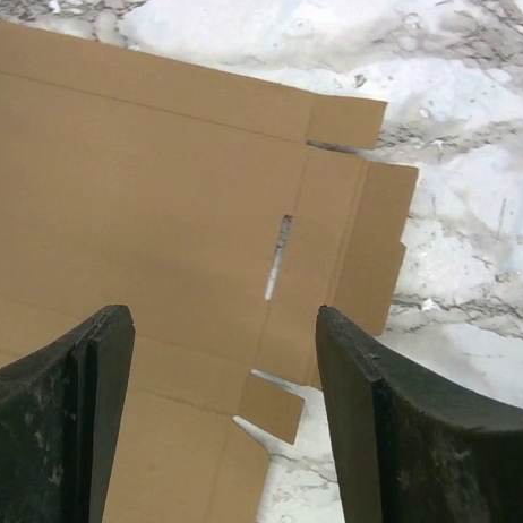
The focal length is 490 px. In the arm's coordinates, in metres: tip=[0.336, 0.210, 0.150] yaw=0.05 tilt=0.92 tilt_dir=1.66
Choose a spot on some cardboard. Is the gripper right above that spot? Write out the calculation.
Cardboard: at (128, 161)
Spot straight below the gripper: (243, 297)
Error right in the picture ~ -0.066 m
Error up in the picture ~ 0.080 m
Picture right, in the arm's axes = (cos(yaw), sin(yaw)) = (cos(0.05), sin(0.05)) = (0.999, 0.050)
Picture up, in the arm's axes = (-sin(yaw), cos(yaw)) = (-0.050, 0.999)
Move = error right * picture right + error up * picture up = -0.066 * (0.999, 0.050) + 0.080 * (-0.050, 0.999) = (-0.070, 0.077) m
Goal = tip + move = (0.336, 0.210) + (-0.070, 0.077) = (0.266, 0.287) m
Distance to move = sqrt((-0.070)**2 + 0.077**2) = 0.104 m
Lined up (within 0.02 m)? 0.104 >= 0.02, so no
